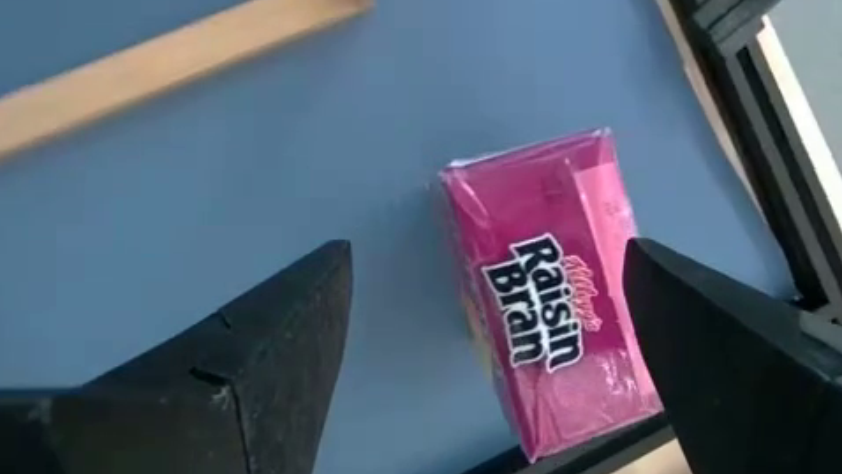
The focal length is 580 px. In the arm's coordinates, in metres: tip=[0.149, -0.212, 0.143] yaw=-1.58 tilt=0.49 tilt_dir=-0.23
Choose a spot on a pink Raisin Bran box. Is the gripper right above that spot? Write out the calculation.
Pink Raisin Bran box: at (543, 219)
Spot straight below the gripper: (481, 272)
Offset right in the picture: about 0.014 m
Offset up in the picture: about 0.011 m
Picture right, in the arm's axes = (cos(yaw), sin(yaw)) = (cos(-1.58), sin(-1.58)) = (-0.009, -1.000)
Picture up, in the arm's axes = (-sin(yaw), cos(yaw)) = (1.000, -0.009)
Move = offset right * picture right + offset up * picture up = 0.014 * (-0.009, -1.000) + 0.011 * (1.000, -0.009) = (0.011, -0.014) m
Target = tip + move = (0.149, -0.212) + (0.011, -0.014) = (0.160, -0.226) m
Distance to move = sqrt(0.011^2 + (-0.014)^2) = 0.018 m
Lined up (within 0.02 m)? 0.018 < 0.02, so yes
